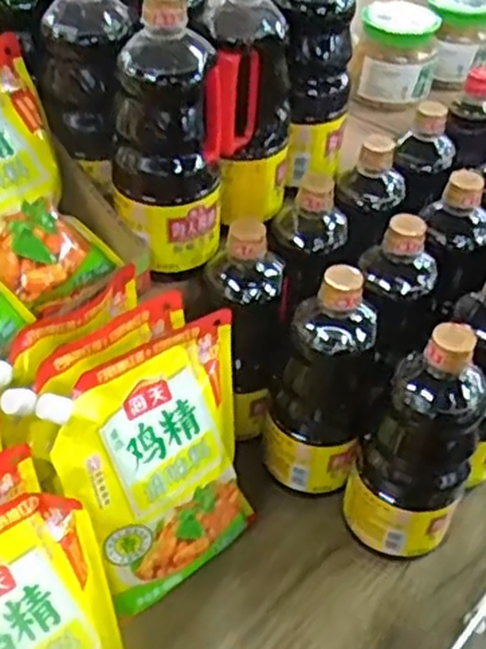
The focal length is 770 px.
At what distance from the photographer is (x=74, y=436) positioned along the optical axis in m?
0.578

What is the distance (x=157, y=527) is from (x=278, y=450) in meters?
0.164

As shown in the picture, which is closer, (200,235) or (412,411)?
(412,411)

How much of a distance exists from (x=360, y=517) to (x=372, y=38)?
1.991ft

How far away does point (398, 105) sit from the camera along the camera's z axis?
3.388 ft

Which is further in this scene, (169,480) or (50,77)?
(50,77)

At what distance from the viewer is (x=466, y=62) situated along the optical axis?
105.7 cm

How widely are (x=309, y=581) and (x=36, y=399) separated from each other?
33.8 centimetres

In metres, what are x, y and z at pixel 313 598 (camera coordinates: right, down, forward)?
(0.068, 0.263, 0.728)

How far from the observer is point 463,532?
779 millimetres

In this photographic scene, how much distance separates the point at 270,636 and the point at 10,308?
38.3 centimetres

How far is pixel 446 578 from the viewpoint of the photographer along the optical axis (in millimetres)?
742

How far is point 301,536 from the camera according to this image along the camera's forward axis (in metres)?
0.764

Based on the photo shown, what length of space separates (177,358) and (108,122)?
24.9cm

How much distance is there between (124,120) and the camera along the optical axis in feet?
2.199

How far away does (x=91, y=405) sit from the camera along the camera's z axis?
587 mm

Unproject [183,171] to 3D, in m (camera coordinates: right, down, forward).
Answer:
(-0.054, -0.136, 0.693)

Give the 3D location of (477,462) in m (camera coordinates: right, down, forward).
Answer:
(0.236, 0.140, 0.782)

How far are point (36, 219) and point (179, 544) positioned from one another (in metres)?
0.313

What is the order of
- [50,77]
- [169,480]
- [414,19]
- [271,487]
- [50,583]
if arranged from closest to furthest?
1. [50,583]
2. [169,480]
3. [50,77]
4. [271,487]
5. [414,19]

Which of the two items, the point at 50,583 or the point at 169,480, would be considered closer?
the point at 50,583

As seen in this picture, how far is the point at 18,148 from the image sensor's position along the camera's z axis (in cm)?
69.2

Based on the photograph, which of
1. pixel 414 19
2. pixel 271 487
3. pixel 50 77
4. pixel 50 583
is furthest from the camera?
pixel 414 19
